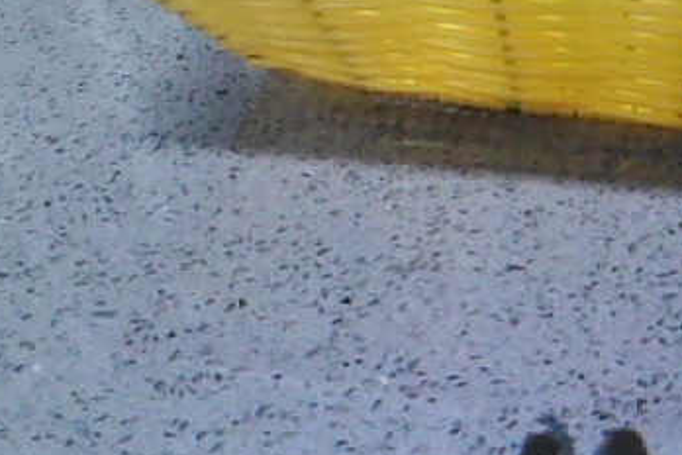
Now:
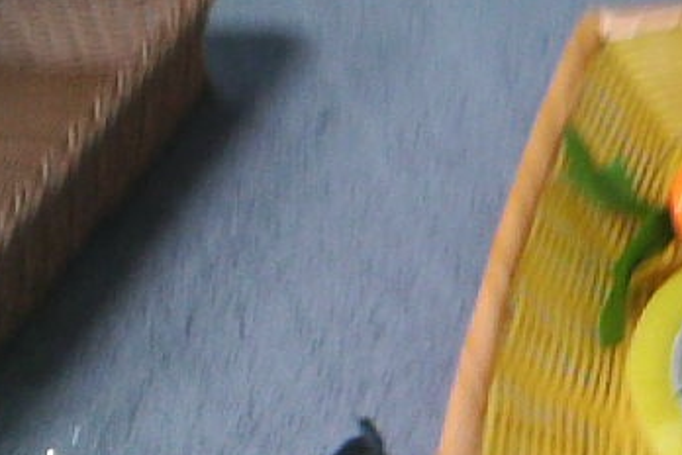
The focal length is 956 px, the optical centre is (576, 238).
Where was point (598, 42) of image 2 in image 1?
out of view
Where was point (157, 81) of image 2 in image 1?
out of view
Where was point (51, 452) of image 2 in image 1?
out of view
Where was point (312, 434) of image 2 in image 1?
out of view
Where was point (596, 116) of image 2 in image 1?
out of view
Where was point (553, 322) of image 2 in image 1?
out of view
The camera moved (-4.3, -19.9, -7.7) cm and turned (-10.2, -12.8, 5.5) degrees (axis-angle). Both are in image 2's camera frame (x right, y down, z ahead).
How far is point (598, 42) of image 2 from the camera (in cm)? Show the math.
Same point in image 1: out of view, so can't triangulate
Estimated depth ≈ 44.6 cm
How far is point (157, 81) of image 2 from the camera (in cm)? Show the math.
Same point in image 1: out of view, so can't triangulate
Estimated depth ≈ 52.1 cm
